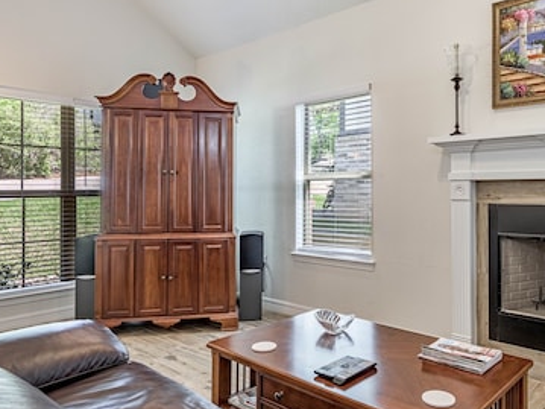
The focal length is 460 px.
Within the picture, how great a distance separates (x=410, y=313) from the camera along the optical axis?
3460mm

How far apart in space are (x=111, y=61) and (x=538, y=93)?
3994mm

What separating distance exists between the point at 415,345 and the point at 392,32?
2485 mm

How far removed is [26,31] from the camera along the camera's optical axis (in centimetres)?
436

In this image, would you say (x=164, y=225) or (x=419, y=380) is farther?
(x=164, y=225)

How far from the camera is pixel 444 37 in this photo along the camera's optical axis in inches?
125

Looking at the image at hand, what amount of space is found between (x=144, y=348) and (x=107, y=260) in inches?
32.7

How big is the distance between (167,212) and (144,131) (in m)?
0.72

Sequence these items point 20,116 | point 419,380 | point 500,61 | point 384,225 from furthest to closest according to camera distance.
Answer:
point 20,116 → point 384,225 → point 500,61 → point 419,380

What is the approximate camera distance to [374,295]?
147 inches

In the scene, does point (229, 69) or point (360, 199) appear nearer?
point (360, 199)

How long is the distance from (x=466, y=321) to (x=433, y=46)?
200 centimetres

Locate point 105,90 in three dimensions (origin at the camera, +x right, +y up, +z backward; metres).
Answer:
(-1.62, 1.14, -4.85)

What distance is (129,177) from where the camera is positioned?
413 centimetres

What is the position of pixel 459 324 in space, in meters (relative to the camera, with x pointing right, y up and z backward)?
(1.29, -0.83, -3.03)

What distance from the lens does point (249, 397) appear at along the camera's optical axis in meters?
2.19

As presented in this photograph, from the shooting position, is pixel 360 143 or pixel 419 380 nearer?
pixel 419 380

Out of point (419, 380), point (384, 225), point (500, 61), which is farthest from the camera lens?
point (384, 225)

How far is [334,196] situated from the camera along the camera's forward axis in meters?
4.13

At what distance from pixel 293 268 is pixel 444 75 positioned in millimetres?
2270

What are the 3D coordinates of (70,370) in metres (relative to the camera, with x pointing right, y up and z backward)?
(-0.74, -0.62, -1.89)

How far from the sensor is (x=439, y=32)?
10.5 ft

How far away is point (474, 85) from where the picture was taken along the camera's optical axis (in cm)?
303
